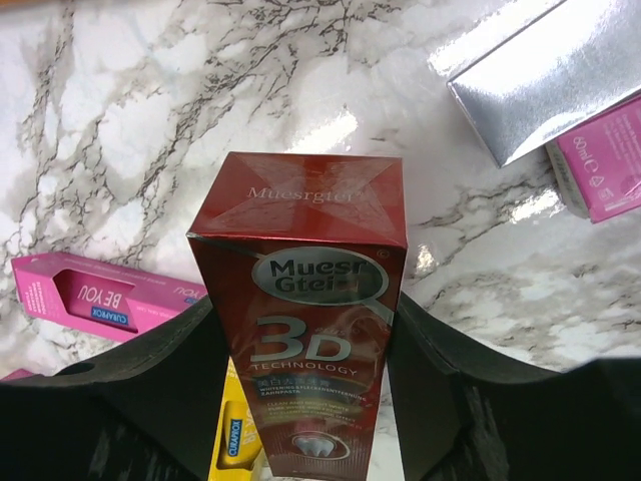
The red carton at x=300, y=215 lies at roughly 10 cm from the camera.
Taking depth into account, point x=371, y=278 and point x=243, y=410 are 19 cm apart.
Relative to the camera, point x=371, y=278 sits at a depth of 10 cm.
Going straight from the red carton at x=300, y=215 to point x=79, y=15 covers 23 cm.
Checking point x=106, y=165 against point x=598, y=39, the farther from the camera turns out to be point x=106, y=165.
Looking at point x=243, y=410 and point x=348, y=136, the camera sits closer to point x=348, y=136.
